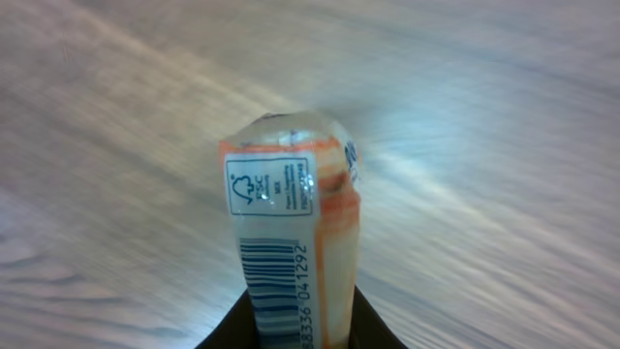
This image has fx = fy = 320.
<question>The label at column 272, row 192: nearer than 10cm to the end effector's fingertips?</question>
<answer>yes</answer>
